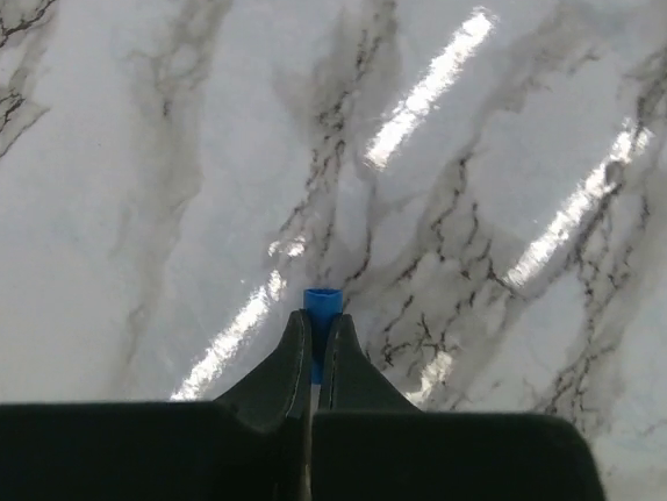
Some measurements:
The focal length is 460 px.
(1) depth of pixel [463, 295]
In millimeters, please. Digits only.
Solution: 157
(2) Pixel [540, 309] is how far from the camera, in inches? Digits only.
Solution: 6.2
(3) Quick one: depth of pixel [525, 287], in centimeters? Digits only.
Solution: 15.6
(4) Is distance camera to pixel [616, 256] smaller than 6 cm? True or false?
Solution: false
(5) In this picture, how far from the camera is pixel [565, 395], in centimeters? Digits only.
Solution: 15.9
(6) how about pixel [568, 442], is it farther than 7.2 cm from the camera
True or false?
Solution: false
